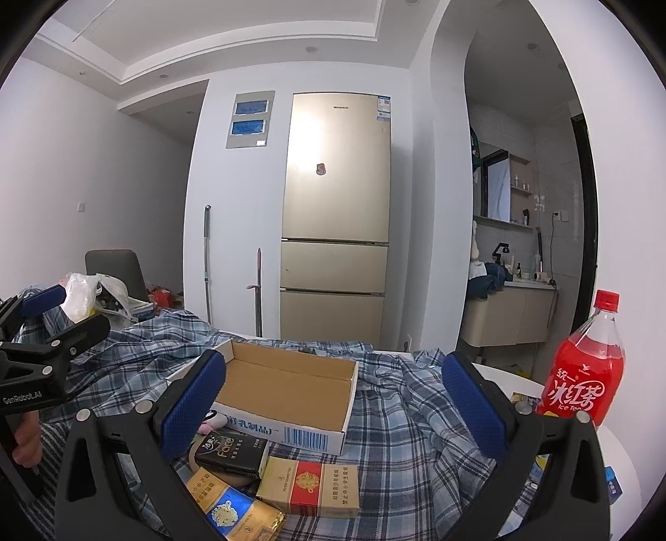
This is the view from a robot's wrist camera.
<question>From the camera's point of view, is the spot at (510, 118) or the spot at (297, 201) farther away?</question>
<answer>the spot at (510, 118)</answer>
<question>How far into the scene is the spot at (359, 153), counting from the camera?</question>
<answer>Somewhere near 1.2 metres.</answer>
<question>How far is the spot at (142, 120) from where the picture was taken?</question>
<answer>It's 2.0 metres away.</answer>
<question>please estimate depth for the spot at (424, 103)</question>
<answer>About 1.3 metres.</answer>
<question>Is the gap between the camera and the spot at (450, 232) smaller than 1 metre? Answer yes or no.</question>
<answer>No.</answer>
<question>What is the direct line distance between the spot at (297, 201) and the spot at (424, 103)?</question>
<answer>roughly 1.1 metres</answer>
